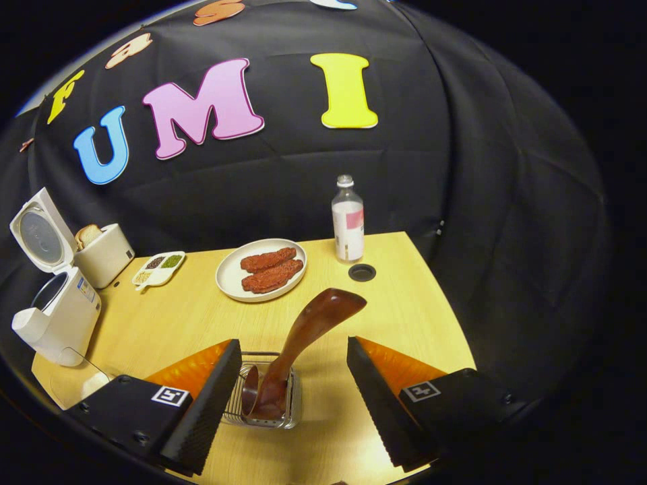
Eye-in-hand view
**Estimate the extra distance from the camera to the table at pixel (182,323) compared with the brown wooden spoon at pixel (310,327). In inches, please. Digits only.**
7.6

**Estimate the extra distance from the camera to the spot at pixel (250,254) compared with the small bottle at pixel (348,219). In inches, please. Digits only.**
4.3

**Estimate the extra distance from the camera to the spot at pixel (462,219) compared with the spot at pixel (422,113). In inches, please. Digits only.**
5.4

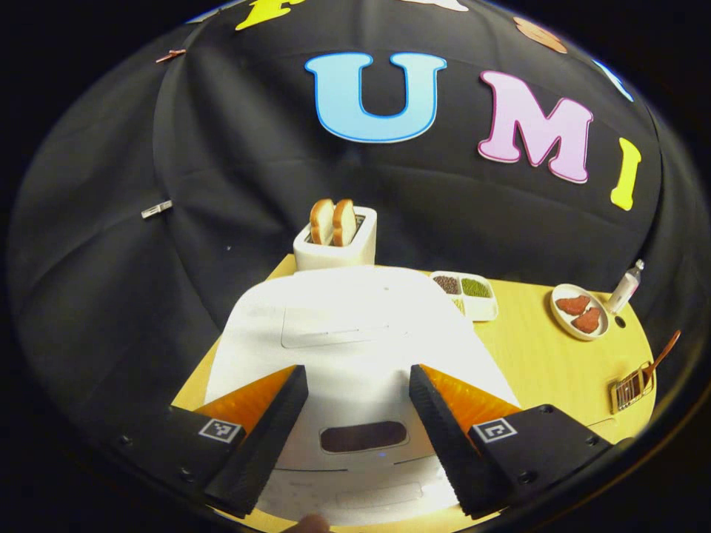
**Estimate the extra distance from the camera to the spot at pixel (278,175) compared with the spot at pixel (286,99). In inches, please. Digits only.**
5.2

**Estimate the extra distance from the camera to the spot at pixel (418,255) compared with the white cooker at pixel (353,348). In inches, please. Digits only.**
16.9

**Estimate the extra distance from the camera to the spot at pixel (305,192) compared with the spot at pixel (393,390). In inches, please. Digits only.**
16.9

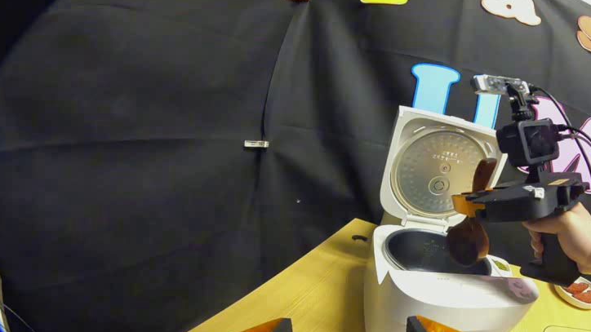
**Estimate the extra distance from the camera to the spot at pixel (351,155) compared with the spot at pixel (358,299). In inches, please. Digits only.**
18.1

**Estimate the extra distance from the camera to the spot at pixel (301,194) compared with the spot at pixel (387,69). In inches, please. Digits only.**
7.6

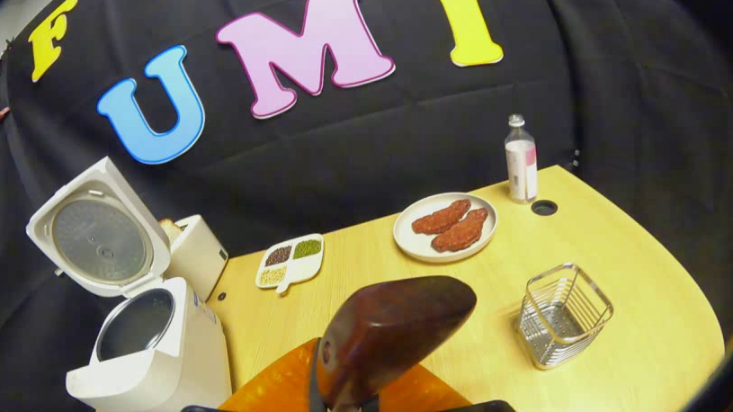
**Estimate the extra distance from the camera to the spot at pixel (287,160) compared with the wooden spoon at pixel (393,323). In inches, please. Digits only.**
24.8

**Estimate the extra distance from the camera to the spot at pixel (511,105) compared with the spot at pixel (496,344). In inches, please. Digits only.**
14.3

